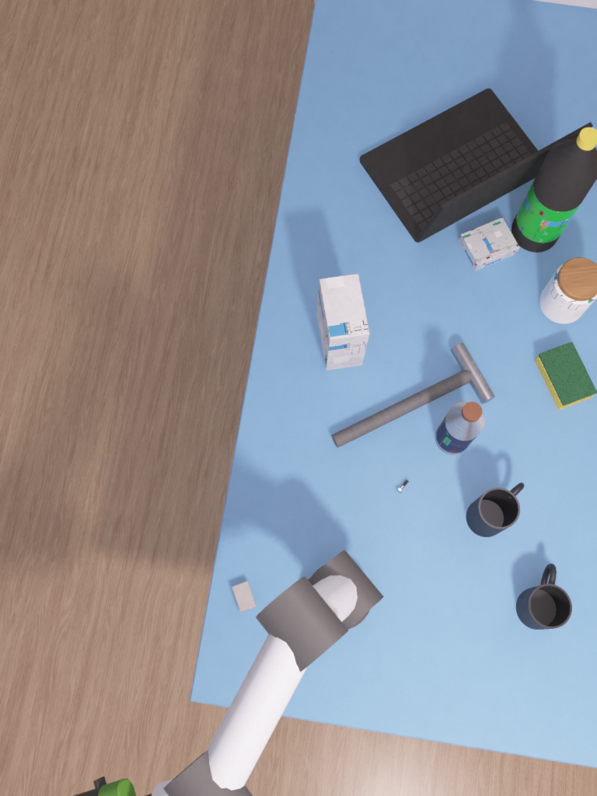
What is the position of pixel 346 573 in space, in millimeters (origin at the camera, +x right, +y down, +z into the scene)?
(69, 253, 1262)

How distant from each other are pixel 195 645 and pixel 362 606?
2.867ft

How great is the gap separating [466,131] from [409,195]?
176 millimetres

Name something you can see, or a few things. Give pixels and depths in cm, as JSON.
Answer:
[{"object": "bottle", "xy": [459, 427], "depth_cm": 136.9}]

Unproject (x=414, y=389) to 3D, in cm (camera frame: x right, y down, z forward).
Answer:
(20.4, -1.6, 153.3)

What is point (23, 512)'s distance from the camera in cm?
209.1

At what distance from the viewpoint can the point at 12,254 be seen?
89.65 inches

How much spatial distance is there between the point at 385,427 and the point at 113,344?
3.110ft

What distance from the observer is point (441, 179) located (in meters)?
1.63

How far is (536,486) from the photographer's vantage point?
1.49 m

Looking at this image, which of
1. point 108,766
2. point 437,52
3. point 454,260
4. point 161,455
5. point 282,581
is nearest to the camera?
point 282,581

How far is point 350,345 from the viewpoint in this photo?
143.1 centimetres

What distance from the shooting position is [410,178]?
5.359 ft

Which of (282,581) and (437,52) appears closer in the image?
(282,581)

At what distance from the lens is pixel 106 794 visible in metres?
1.15

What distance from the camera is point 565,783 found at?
193.2cm

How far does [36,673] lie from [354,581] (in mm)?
1060

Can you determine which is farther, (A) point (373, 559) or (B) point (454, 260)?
(B) point (454, 260)
